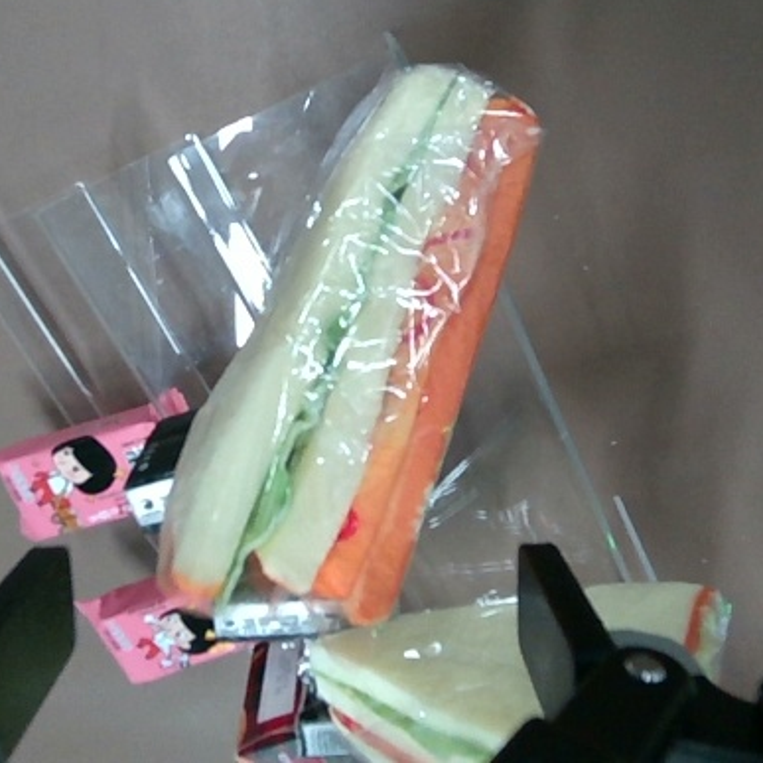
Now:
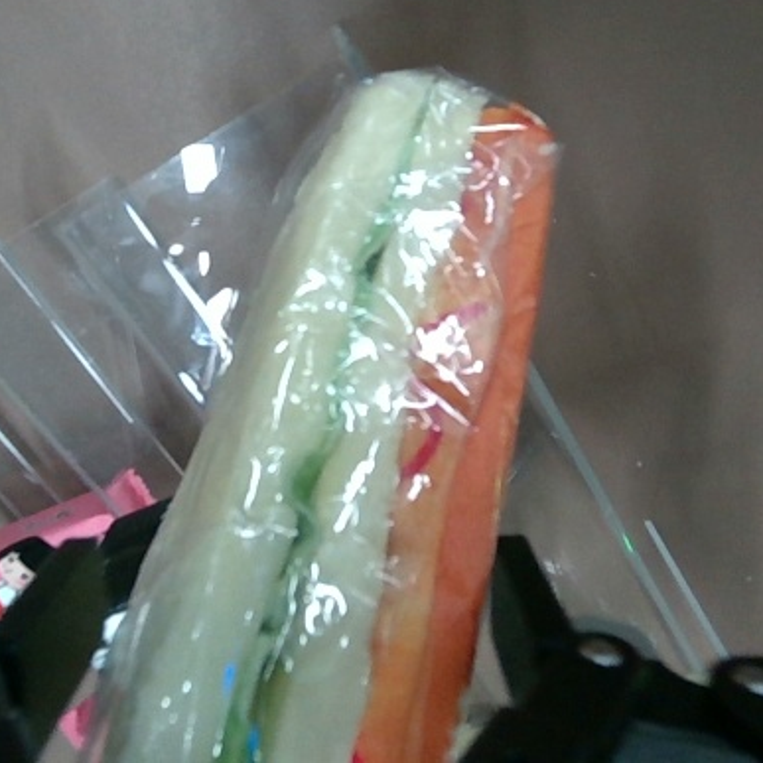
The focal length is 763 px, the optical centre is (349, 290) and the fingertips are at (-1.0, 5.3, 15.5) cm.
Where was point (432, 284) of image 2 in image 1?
[439, 212]
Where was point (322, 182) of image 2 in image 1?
[367, 135]
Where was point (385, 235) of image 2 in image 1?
[410, 176]
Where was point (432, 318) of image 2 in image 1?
[436, 234]
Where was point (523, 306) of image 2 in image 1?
[501, 238]
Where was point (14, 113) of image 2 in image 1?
[113, 76]
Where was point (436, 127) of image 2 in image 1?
[454, 106]
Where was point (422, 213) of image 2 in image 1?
[437, 164]
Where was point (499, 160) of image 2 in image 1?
[497, 135]
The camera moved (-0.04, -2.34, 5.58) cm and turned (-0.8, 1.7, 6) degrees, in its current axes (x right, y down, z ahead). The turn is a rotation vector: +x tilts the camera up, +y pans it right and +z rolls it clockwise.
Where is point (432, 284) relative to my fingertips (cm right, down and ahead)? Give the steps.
In image 1: (439, 212)
Lens distortion: small
Without the rotation = (439, 212) rotated by (0.8, -1.7, -6) degrees = (407, 194)
Shift in y = 194 - 284 = -90 px
Pixels from centre = 194 - 290 = -96 px
Depth = (focal length × move down - pixels from centre × move ahead) / shift = (763 × (-2.34) - (-96) × 5.58) / (-90) = (-1785.42 - (-535.68)) / (-90) = -1249.74 / (-90) = 13.9 cm
Right of the camera = (x - centre x) × depth / focal length = (432 - 349) × 13.9 / 763 = 1.5 cm
Down from the camera = (y - centre y) × depth / focal length = (284 - 290) × 13.9 / 763 = -0.1 cm
Offset = (right, down, depth) - fingertips = (1.5, -0.1, 13.9) - (-1.0, 5.3, 15.5) = (2.5, -5.4, -1.6) cm
Between the fingers? no
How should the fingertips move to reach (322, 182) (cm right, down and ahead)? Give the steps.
In image 1: (367, 135)
Lens distortion: small
Without the rotation = (367, 135) rotated by (0.8, -1.7, -6) degrees = (328, 124)
Shift in y = 124 - 182 = -58 px
Pixels from centre = 124 - 290 = -166 px
Depth = (focal length × move down - pixels from centre × move ahead) / shift = (763 × (-2.34) - (-166) × 5.58) / (-58) = (-1785.42 - (-926.28)) / (-58) = -859.14 / (-58) = 14.8 cm
Right of the camera = (x - centre x) × depth / focal length = (322 - 349) × 14.8 / 763 = -0.5 cm
Down from the camera = (y - centre y) × depth / focal length = (182 - 290) × 14.8 / 763 = -2.1 cm
Offset = (right, down, depth) - fingertips = (-0.5, -2.1, 14.8) - (-1.0, 5.3, 15.5) = (0.5, -7.4, -0.7) cm
Between the fingers? no
